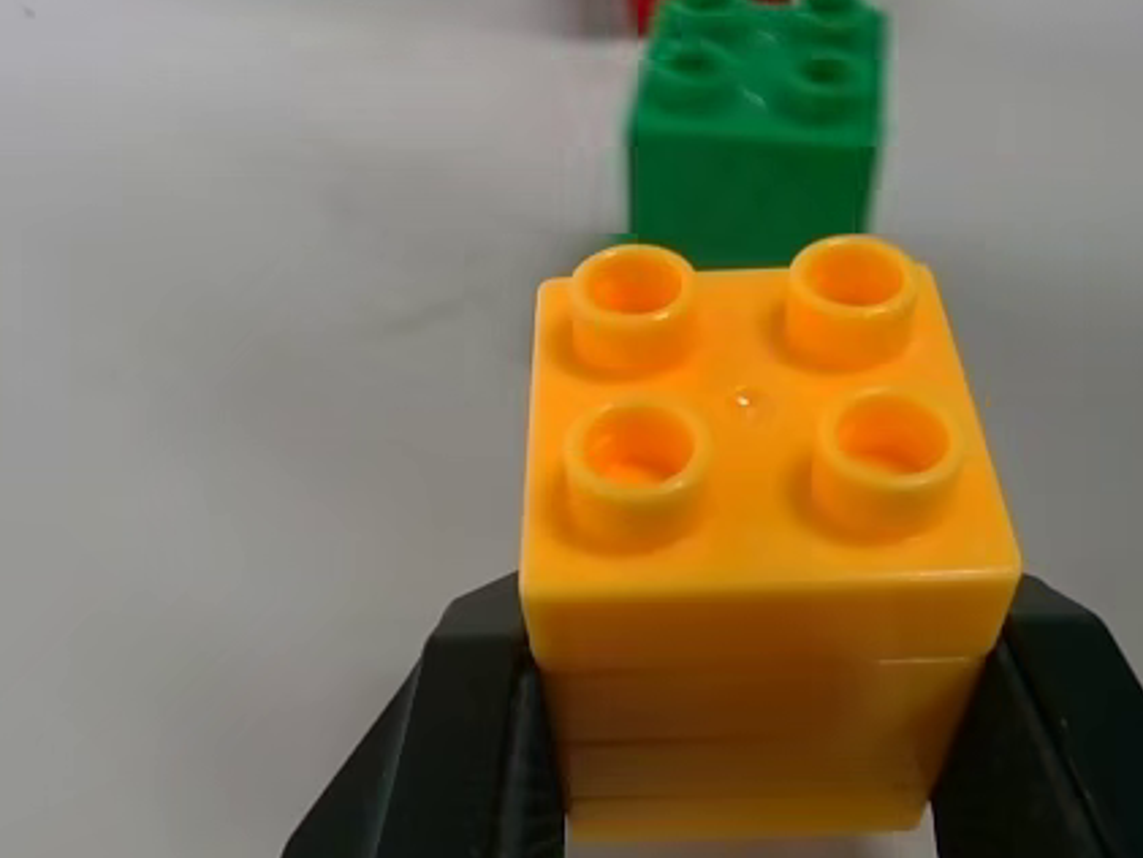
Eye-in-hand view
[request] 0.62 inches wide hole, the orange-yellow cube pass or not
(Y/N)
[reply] N
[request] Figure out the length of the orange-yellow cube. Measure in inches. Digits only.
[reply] 1.9
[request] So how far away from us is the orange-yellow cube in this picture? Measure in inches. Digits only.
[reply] 2.9
